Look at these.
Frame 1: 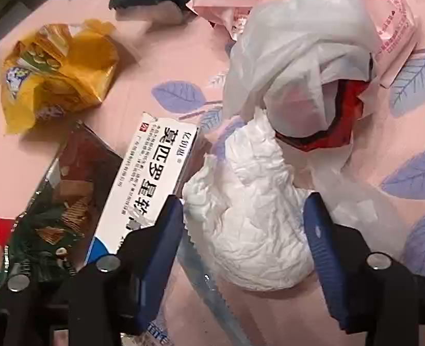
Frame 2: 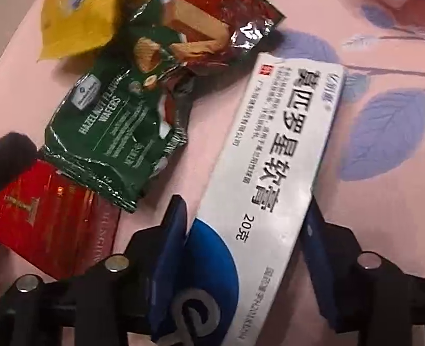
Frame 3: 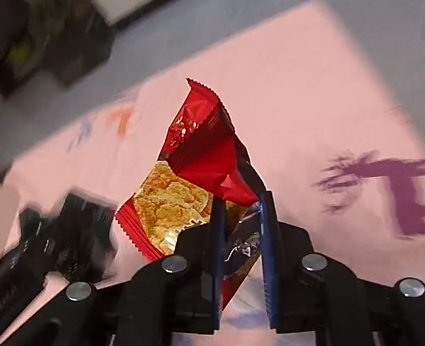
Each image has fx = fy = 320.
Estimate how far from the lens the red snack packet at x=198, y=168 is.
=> 5.0in.
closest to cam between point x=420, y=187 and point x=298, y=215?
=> Point x=420, y=187.
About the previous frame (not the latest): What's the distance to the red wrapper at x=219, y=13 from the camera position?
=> 5.3in.
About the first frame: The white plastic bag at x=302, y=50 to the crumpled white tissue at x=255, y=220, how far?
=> 2.6in.
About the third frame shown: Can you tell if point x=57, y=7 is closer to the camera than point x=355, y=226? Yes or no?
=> No.
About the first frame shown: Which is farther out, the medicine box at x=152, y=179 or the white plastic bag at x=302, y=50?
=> The medicine box.
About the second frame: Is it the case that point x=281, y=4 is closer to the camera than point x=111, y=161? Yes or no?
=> No.
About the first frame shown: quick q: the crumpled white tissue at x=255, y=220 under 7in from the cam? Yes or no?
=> Yes.
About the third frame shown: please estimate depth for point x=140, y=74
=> 53.4in.
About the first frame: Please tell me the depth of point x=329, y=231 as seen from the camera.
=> 3.6in.
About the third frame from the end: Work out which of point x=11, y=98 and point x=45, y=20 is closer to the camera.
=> Point x=11, y=98.
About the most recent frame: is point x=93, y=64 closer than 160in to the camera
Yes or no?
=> Yes.
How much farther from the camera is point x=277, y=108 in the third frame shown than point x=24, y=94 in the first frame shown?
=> 3.7in.
